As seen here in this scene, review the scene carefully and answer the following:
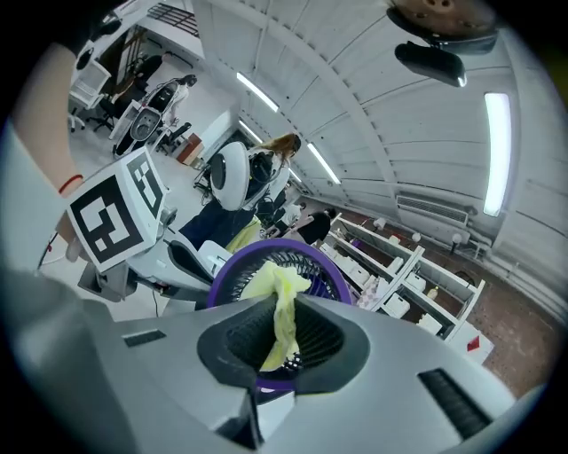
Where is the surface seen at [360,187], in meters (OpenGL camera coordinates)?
(1.958, 1.068, -3.192)

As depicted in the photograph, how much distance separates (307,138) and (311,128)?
1.596ft

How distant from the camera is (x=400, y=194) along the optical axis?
2.15m

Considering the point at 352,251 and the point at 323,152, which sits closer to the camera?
the point at 352,251

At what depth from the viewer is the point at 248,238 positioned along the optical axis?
195.7 centimetres

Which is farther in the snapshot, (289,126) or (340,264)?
(289,126)

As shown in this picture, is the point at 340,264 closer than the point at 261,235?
Yes

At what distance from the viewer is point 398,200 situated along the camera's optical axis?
2053 mm

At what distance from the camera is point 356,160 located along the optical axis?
2512mm

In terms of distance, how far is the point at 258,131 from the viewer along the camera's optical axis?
4.32 metres

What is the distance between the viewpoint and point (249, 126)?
163.98 inches

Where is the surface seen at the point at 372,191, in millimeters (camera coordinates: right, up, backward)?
(2127, 895, -2934)

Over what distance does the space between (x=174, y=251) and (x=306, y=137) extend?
390.0 centimetres

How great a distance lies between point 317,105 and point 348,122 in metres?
0.68

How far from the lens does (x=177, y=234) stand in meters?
0.15

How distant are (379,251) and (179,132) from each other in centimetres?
577.8

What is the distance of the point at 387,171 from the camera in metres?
1.93
